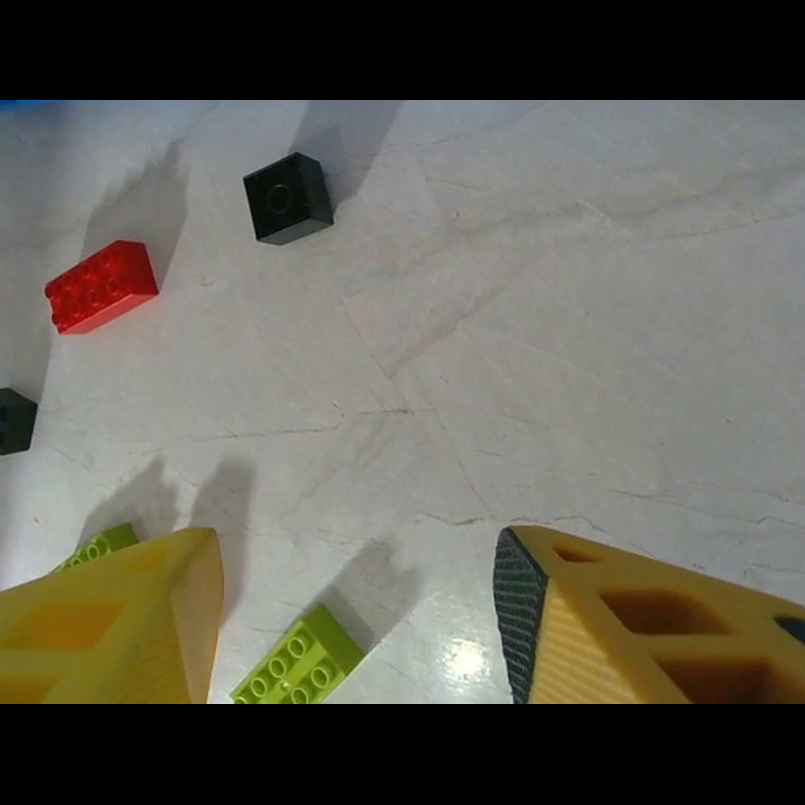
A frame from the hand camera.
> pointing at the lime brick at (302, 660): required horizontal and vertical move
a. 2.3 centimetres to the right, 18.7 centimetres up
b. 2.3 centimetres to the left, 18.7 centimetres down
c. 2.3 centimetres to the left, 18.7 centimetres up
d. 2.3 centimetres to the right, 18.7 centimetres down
b
